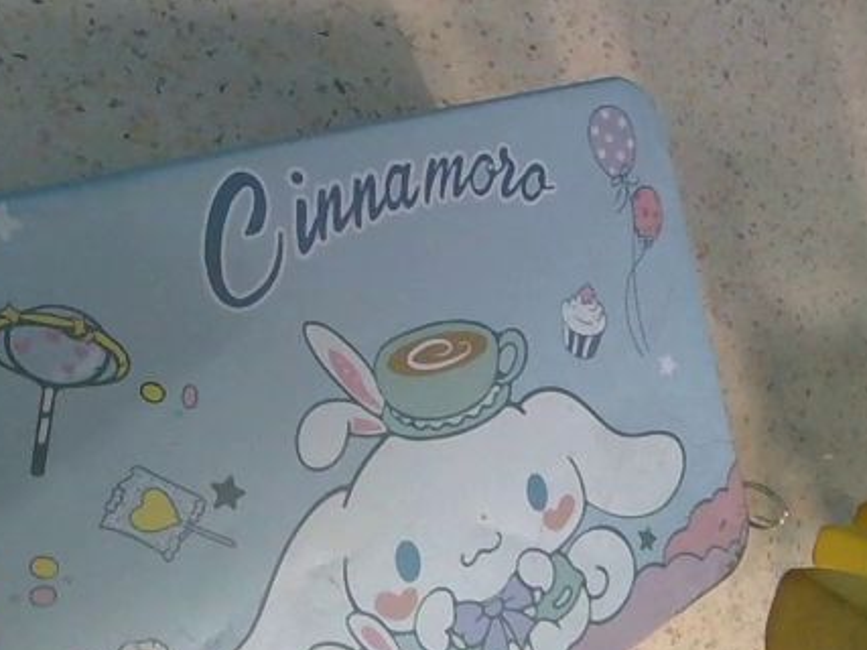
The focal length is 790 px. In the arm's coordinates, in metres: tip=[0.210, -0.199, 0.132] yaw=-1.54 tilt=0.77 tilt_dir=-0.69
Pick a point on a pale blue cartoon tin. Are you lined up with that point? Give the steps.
Pale blue cartoon tin: at (327, 441)
Going straight down, the gripper lands at: (222, 542)
Error right in the image ≈ 0.020 m
Error up in the image ≈ 0.016 m
Image right, in the arm's axes = (cos(yaw), sin(yaw)) = (cos(-1.54), sin(-1.54)) = (0.031, -1.000)
Image up, in the arm's axes = (-sin(yaw), cos(yaw)) = (1.000, 0.031)
Move = error right · image right + error up · image up = 0.020 · (0.031, -1.000) + 0.016 · (1.000, 0.031) = (0.017, -0.020) m
Goal = tip + move = (0.210, -0.199) + (0.017, -0.020) = (0.227, -0.219) m
Distance to move = √(0.017² + (-0.020)²) = 0.026 m
Lined up (within 0.02 m)? 0.026 ≥ 0.02, so no
